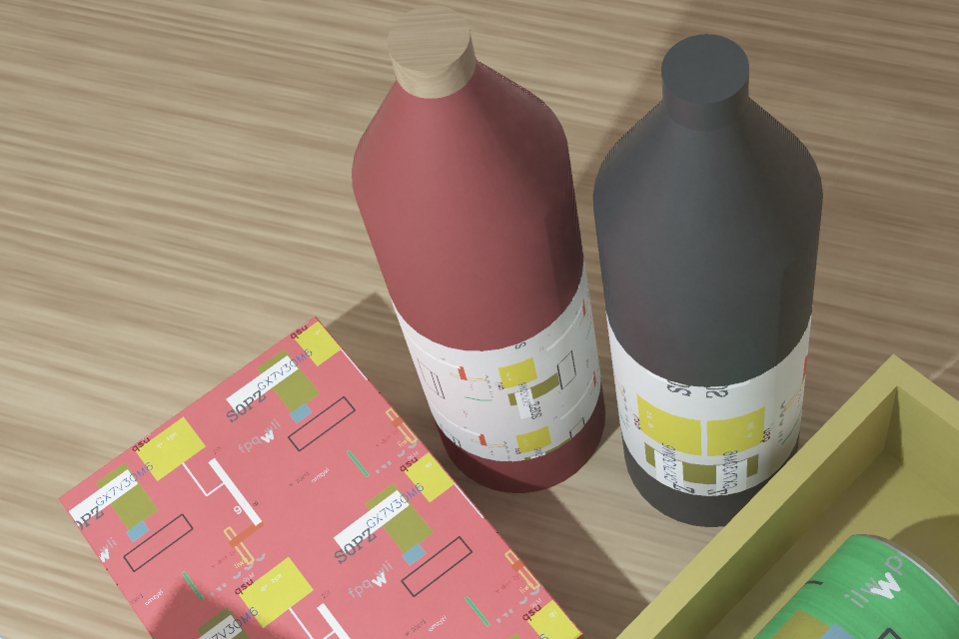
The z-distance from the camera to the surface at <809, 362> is 83.2 cm.
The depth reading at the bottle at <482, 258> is 61.9 cm.
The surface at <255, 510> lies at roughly 76.6 cm from the camera.
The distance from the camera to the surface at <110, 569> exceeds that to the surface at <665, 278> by 16.6 cm.
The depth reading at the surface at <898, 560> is 69.6 cm.
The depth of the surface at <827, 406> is 81.9 cm.
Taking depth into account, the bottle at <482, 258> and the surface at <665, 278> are 7.3 cm apart.
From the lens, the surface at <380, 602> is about 73.5 cm away.
